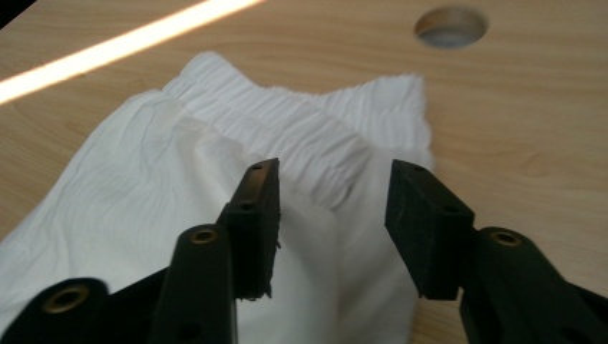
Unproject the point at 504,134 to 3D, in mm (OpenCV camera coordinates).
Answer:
(112, -22, 172)

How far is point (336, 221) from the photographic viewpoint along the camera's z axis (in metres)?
0.16

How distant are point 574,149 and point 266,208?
0.17m

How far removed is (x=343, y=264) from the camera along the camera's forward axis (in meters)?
0.15

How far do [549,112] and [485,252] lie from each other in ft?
0.51

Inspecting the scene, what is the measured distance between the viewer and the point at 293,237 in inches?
5.99

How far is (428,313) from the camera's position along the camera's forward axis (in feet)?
0.41

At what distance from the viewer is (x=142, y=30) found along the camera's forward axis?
0.32 metres

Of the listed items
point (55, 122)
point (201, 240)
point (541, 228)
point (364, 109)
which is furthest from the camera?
point (55, 122)

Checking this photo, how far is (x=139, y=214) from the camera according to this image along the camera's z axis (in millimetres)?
193

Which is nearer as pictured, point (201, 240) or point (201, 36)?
point (201, 240)

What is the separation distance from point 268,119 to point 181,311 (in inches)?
6.71

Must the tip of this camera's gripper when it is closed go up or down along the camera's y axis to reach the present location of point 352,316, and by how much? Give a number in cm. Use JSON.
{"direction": "down", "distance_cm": 5.2}

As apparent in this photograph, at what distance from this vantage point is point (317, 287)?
134mm

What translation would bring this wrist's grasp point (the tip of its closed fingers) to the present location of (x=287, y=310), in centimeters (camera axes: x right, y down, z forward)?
(-1.5, 4.9, 1.6)

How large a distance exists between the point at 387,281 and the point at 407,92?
0.12 meters

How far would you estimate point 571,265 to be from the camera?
0.438 feet

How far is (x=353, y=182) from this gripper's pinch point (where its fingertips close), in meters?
0.06

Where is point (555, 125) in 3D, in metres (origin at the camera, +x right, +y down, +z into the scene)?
(0.137, -0.026, 0.168)

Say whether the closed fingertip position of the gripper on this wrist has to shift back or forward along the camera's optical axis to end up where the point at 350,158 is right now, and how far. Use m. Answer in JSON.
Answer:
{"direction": "forward", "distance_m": 0.068}

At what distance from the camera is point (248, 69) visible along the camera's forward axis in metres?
0.25

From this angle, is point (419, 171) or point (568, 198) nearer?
point (419, 171)

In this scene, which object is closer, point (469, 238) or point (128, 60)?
point (469, 238)

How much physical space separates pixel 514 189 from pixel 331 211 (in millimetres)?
92

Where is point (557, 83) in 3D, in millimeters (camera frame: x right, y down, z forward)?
(149, -52, 181)

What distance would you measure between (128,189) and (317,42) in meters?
0.18

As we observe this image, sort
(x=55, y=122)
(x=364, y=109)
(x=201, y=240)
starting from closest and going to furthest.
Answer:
(x=201, y=240) < (x=364, y=109) < (x=55, y=122)
